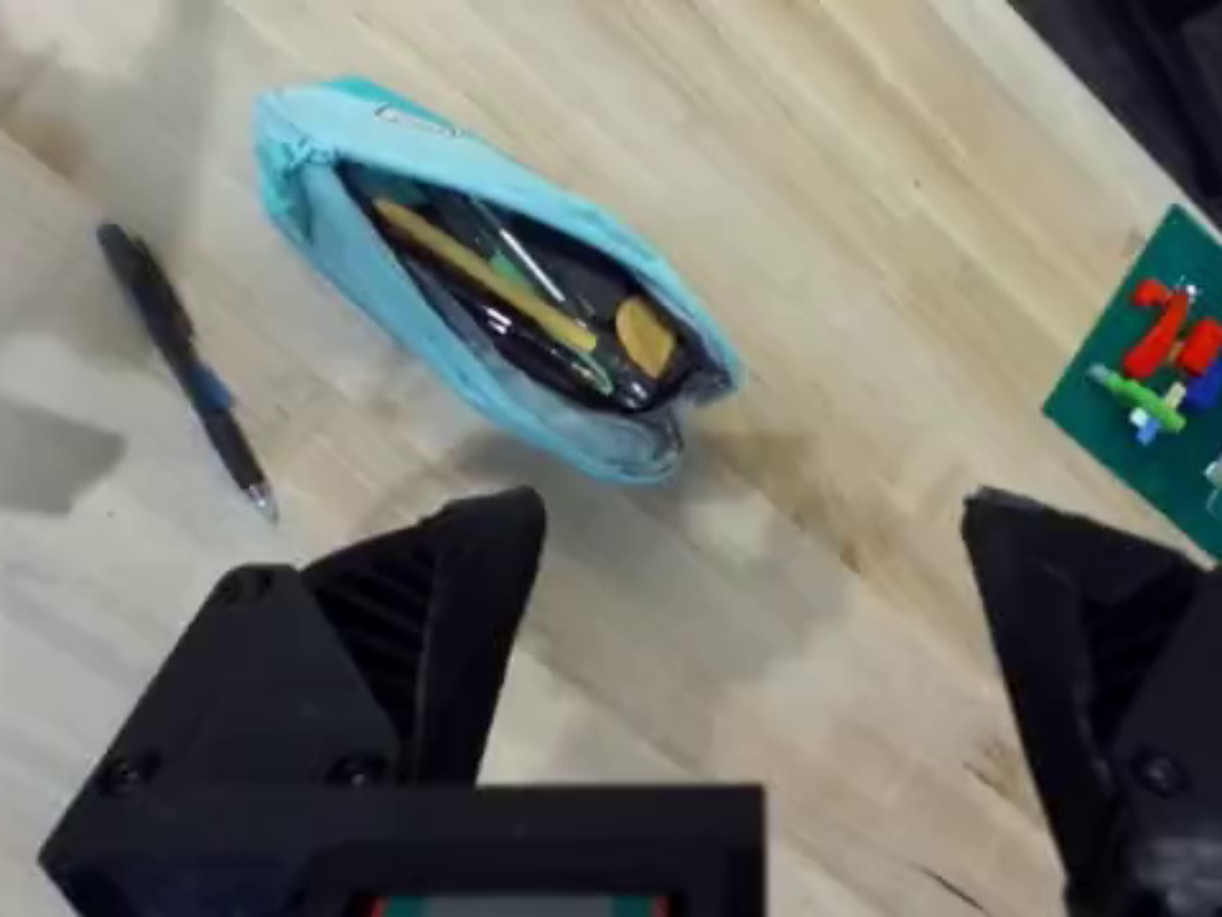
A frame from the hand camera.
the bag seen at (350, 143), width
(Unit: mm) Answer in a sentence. For the bag seen at (350, 143), the width is 85 millimeters.
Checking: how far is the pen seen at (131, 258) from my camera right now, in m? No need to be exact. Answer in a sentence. The z-distance from the camera to the pen seen at (131, 258) is 0.41 meters.
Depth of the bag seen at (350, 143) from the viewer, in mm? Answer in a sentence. The depth of the bag seen at (350, 143) is 348 millimeters.
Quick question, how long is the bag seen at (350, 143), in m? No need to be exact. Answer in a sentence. The object referred to as the bag seen at (350, 143) is roughly 0.22 meters long.
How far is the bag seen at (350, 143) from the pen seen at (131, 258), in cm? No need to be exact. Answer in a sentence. The bag seen at (350, 143) and the pen seen at (131, 258) sit about 14 centimeters from each other.
